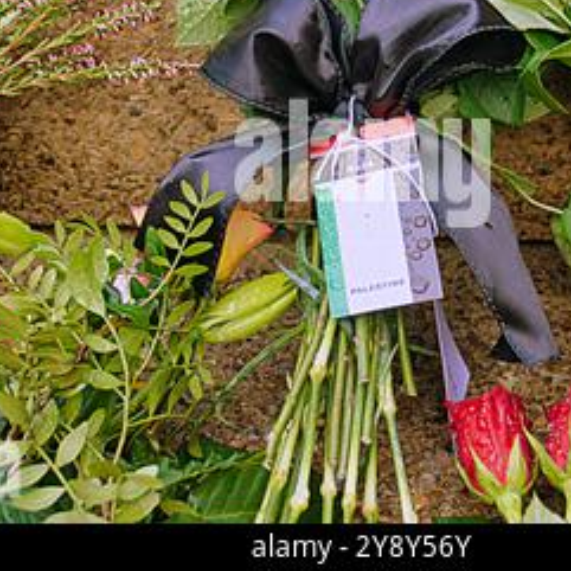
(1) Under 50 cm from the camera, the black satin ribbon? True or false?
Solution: false
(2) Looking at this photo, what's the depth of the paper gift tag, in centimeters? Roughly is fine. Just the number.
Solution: 106
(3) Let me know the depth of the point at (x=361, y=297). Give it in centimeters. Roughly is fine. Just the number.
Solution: 105
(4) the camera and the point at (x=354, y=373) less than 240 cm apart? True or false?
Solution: true
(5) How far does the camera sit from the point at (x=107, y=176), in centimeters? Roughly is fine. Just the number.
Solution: 124
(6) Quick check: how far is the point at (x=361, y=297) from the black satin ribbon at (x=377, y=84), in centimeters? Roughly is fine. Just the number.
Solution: 11
